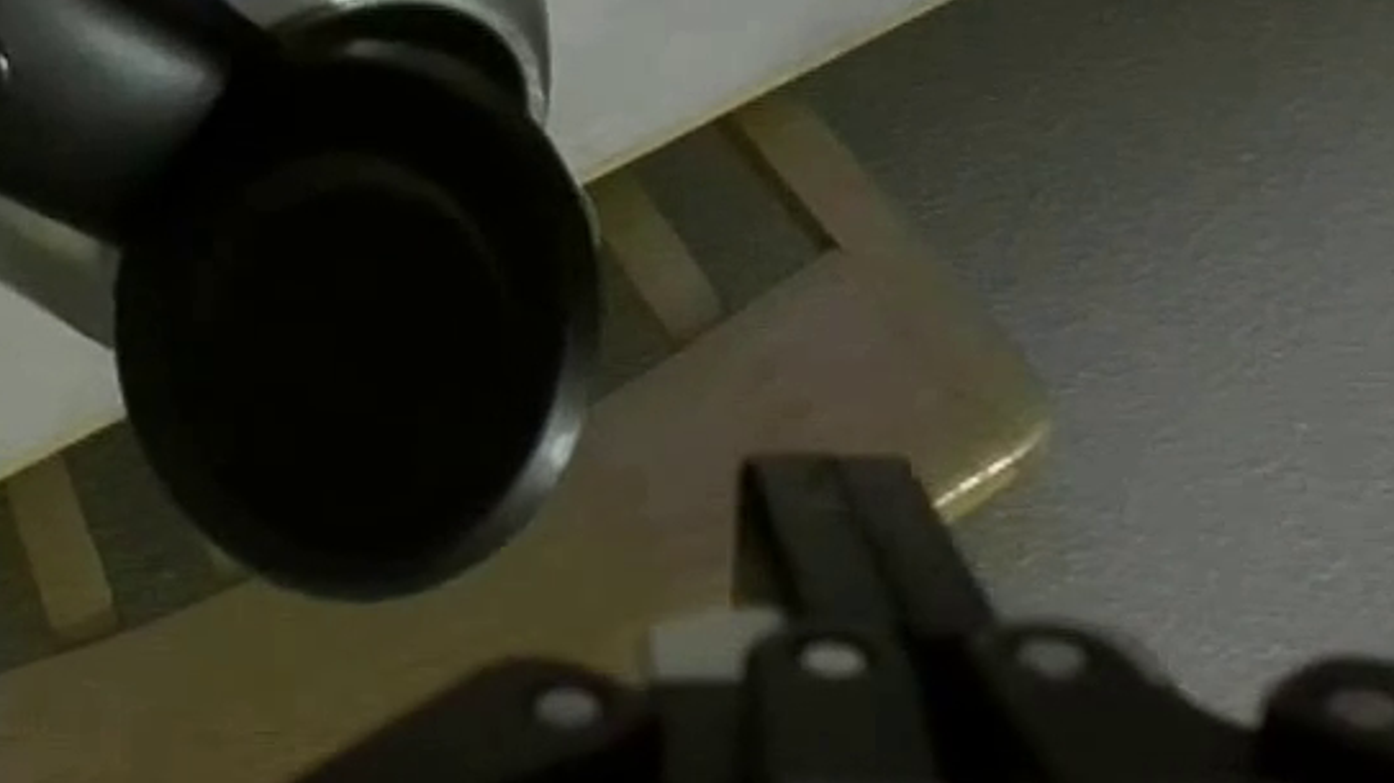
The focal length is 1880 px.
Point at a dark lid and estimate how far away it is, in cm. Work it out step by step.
Pixel: (358, 301)
Opposite edges: (356, 52), (356, 596)
Span in pixels = 596 - 52 = 544 px
Actual span ≈ 8.3 cm
Depth = focal length × actual span / span in pixels = 1880 × 8.3 / 544 = 28.7 cm
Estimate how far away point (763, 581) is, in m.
0.152
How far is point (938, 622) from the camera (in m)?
0.136
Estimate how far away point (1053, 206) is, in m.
0.763
